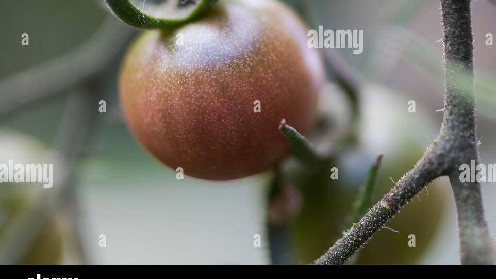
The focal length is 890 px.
Prompt: How wide does the tomato at (223, 87) measure (cm)? Format: JSON
Response: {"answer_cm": 2.8}

Prompt: Say the depth of the tomato at (223, 87). Use cm. Format: JSON
Response: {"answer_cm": 12.2}

